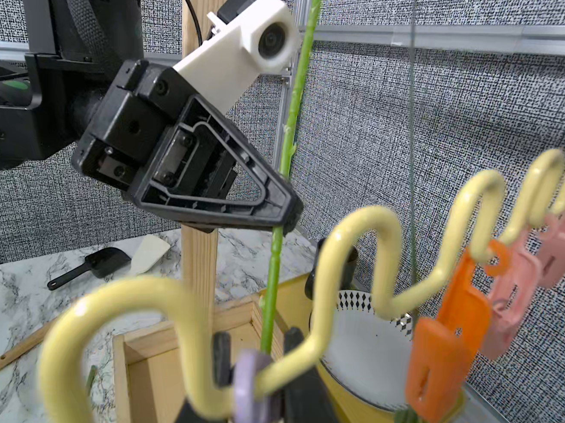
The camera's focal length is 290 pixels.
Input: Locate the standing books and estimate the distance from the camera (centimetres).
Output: Not visible.
